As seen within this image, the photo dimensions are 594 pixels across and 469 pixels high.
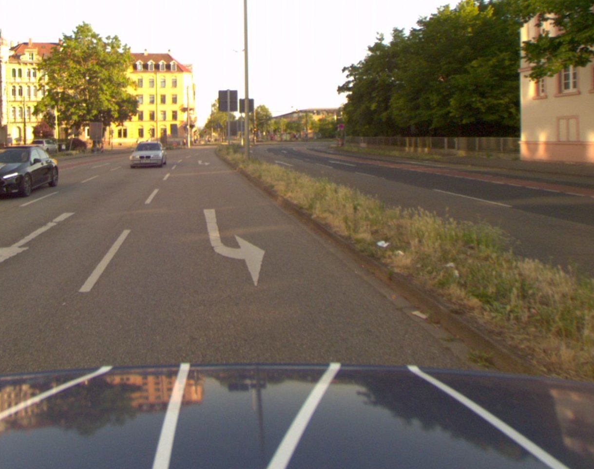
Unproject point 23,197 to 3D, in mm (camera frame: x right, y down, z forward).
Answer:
(-7491, -827, 10842)

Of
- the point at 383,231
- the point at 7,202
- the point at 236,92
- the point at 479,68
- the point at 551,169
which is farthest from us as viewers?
the point at 236,92

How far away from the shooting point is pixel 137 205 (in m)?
10.4

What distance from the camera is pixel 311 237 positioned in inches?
297

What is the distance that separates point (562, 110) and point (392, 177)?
1061 centimetres

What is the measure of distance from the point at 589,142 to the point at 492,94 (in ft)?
30.0

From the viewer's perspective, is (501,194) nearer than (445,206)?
No

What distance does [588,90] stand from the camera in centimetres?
2213

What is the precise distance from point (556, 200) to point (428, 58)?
77.1ft

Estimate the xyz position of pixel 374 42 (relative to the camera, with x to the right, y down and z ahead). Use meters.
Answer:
(6.88, -17.67, 41.36)

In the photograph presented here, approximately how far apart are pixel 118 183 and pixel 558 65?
17.4 metres

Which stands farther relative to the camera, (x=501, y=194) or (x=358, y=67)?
(x=358, y=67)

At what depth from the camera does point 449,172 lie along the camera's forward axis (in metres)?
21.2

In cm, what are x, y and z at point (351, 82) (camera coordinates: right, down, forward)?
(524, -1579, 4693)

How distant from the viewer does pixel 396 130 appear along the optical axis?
1797 inches

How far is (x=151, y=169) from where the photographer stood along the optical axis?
70.7ft

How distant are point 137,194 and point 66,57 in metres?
46.1

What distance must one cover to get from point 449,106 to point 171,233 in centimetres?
2919

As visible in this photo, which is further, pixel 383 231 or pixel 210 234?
pixel 210 234

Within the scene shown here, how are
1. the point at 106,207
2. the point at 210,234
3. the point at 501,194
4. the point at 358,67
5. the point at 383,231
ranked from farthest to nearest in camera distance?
the point at 358,67 > the point at 501,194 > the point at 106,207 > the point at 210,234 > the point at 383,231

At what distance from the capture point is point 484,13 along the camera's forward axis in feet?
110

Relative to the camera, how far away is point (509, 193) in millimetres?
14065

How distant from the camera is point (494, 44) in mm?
32342
